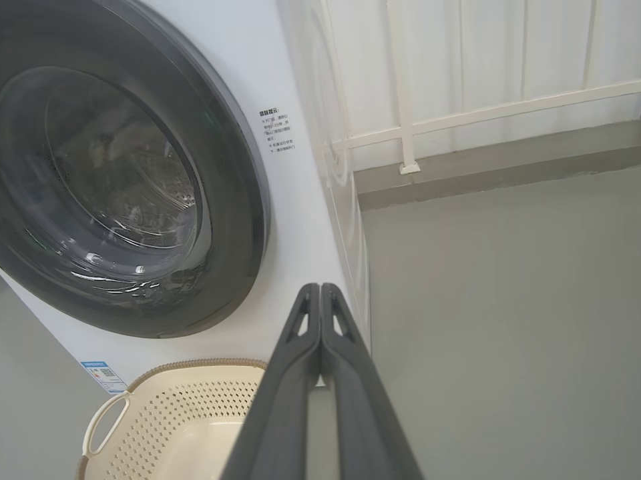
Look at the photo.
Operator: Camera-to-surface at (x=14, y=34) range? Answer in inches. Answer in a sentence.
Robot: In camera coordinates, the surface at (x=14, y=34) has a depth of 13.1 in.
Operator: How long would a straight line from the surface at (x=599, y=43) to the surface at (x=133, y=395) be? Answer in inches. Answer in a sentence.
Robot: The real-world distance between the surface at (x=599, y=43) and the surface at (x=133, y=395) is approximately 65.0 in.
Operator: What's the range from the camera to the surface at (x=599, y=43)? Answer in inches. Answer in a sentence.
Robot: The estimated depth of the surface at (x=599, y=43) from the camera is 43.4 in.
Operator: i need the depth for the surface at (x=197, y=99)
Answer in inches. Tell me briefly.
Robot: The surface at (x=197, y=99) is at a depth of 12.9 in.
